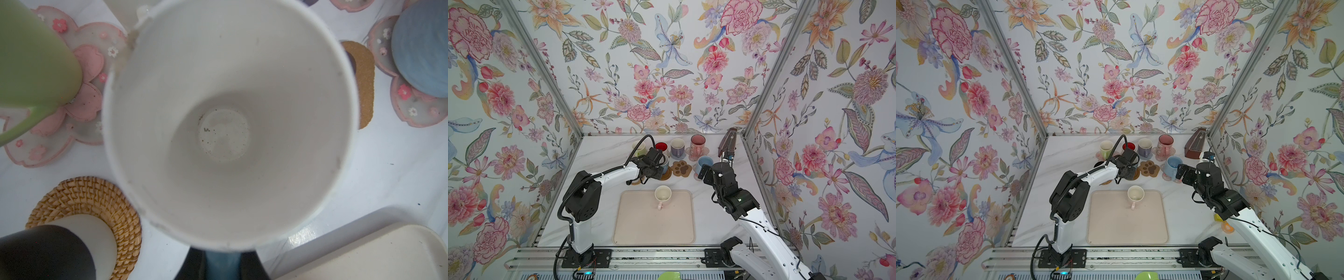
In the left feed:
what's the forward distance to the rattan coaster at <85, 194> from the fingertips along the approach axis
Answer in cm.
5.1

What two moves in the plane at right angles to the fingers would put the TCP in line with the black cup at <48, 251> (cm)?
left: 10.5; down: 1.4

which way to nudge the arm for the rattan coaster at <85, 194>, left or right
left

